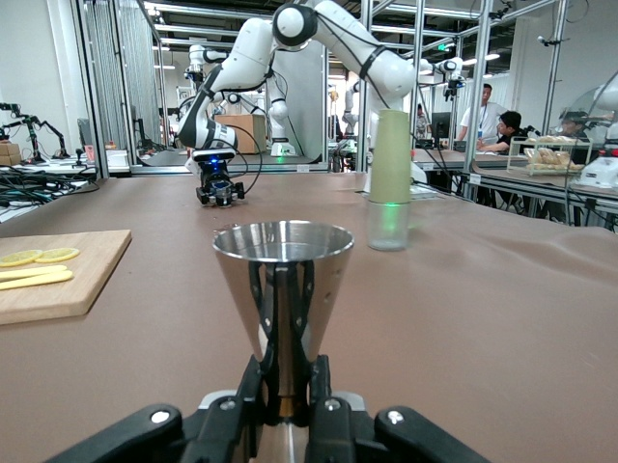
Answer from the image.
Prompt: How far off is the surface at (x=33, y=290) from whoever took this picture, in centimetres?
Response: Roughly 43.6 cm.

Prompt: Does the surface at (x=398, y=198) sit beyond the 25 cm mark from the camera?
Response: yes

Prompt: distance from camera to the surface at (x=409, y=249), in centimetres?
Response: 65.4 cm or so.

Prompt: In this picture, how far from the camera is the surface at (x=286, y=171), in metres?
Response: The camera is 2.400 m from the surface at (x=286, y=171).

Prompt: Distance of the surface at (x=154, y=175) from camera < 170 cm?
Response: no

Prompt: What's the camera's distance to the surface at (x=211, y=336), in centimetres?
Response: 37.5 cm or so.

